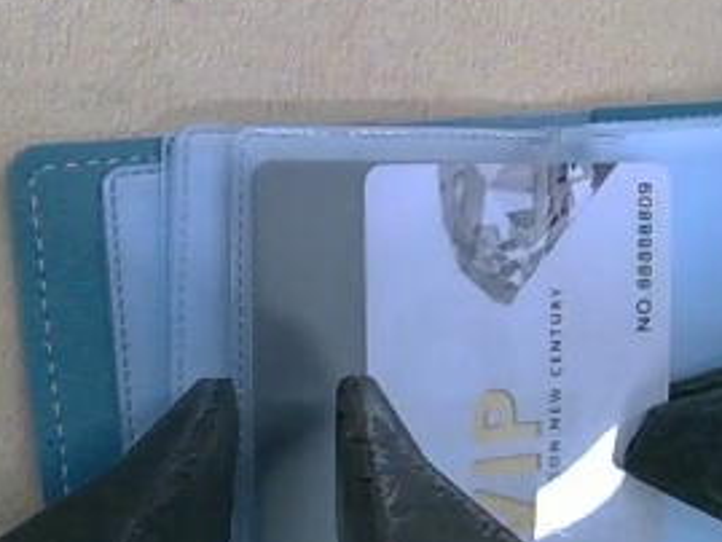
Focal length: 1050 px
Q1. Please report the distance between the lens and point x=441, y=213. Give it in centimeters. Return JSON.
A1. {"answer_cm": 16.4}

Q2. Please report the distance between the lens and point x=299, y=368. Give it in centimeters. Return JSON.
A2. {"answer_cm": 15.8}

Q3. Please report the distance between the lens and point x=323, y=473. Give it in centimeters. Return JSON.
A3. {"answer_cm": 16.2}

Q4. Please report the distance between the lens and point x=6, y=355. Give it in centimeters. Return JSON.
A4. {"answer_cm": 14.7}

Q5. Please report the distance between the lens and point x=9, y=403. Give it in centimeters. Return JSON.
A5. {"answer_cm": 14.8}

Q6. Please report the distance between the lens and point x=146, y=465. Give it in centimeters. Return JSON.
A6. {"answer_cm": 10.7}

